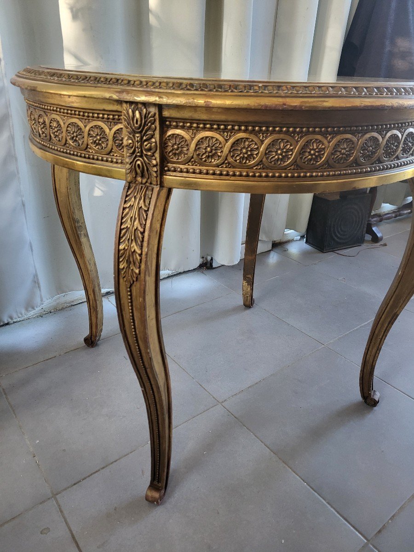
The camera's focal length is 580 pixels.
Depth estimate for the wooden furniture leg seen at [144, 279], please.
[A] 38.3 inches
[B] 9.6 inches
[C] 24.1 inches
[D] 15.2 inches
[A] 38.3 inches

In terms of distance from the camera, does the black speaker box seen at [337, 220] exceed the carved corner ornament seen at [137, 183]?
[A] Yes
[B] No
[A] Yes

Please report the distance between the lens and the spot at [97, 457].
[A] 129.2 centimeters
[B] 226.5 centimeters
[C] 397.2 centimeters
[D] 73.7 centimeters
[A] 129.2 centimeters

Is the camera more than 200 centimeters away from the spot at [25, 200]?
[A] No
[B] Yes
[A] No

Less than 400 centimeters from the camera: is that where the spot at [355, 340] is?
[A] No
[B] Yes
[B] Yes

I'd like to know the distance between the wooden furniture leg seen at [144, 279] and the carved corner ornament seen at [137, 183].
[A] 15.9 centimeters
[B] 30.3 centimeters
[A] 15.9 centimeters

